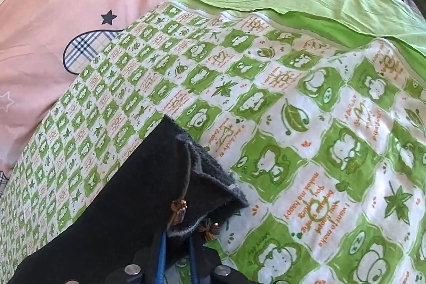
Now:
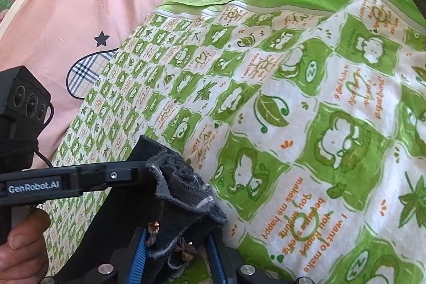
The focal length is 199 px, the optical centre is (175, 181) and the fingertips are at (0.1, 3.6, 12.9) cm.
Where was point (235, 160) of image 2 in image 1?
[259, 153]
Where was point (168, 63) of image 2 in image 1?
[182, 55]
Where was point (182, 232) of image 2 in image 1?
[209, 212]
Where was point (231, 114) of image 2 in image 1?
[254, 114]
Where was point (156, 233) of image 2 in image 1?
[184, 211]
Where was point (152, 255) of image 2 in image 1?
[177, 233]
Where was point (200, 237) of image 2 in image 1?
[224, 218]
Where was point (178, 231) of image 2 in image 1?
[206, 212]
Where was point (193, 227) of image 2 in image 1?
[220, 209]
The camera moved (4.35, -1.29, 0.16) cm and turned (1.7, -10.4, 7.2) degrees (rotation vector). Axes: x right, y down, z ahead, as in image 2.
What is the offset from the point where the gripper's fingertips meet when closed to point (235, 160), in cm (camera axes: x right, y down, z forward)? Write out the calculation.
In image 1: (259, 153)
Lens distortion: too large to triangulate
Depth: about 11.8 cm
Right of the camera: about 3.7 cm
Down from the camera: about -1.3 cm
Offset = (right, down, depth) - fingertips = (3.7, -1.3, 11.8) - (0.1, 3.6, 12.9) = (3.6, -4.9, -1.1) cm
Between the fingers? no
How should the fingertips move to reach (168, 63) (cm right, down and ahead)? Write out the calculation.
In image 1: (182, 55)
Lens distortion: significant, but it mostly cancels in the depth
Without the rotation = (182, 55) rotated by (-1.7, 10.4, -7.2) degrees = (203, 59)
Disparity in x = 203 - 168 = 35 px
Pixels from centre = 203 - 175 = 28 px
Depth = (focal length * move right - pixels from centre * move ahead) / disparity = (199 * 4.35 - 28 * 0.16) / 35 = (865.65 - 4.48) / 35 = 861.17 / 35 = 24.6 cm
Right of the camera: about -1.0 cm
Down from the camera: about -16.6 cm
Offset = (right, down, depth) - fingertips = (-1.0, -16.6, 24.6) - (0.1, 3.6, 12.9) = (-1.1, -20.2, 11.7) cm
Between the fingers? no
